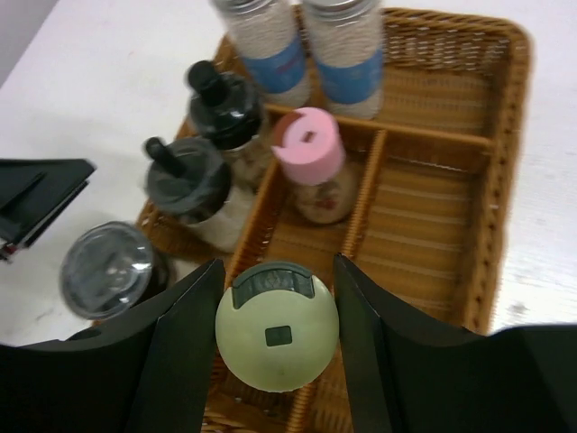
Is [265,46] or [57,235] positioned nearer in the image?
[265,46]

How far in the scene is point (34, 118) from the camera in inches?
19.42

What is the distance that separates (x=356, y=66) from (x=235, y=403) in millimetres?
294

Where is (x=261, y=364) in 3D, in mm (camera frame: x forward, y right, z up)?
(122, -10, -50)

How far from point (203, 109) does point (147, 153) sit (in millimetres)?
65

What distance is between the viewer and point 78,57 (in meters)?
0.518

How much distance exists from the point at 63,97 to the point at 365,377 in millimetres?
571

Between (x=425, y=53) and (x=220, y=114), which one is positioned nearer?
(x=220, y=114)

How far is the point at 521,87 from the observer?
0.931 feet

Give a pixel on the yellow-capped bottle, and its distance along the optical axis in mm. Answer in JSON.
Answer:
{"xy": [278, 327], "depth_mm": 124}

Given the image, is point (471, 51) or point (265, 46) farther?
point (471, 51)

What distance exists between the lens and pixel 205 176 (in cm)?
25.4

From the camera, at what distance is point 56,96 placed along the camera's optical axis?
0.499 meters

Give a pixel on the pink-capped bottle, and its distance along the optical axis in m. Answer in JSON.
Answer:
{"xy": [312, 149], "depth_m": 0.245}

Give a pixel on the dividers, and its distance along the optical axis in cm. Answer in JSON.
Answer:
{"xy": [365, 194], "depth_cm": 29.0}

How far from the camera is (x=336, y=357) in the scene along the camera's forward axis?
297 mm

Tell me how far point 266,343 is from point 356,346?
0.039 meters

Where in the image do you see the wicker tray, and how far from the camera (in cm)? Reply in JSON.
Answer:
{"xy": [506, 135], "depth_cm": 27.4}

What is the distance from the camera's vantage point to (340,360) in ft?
0.973

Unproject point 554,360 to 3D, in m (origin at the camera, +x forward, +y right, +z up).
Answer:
(0.032, 0.024, -0.013)

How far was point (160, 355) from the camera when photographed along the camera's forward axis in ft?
0.241
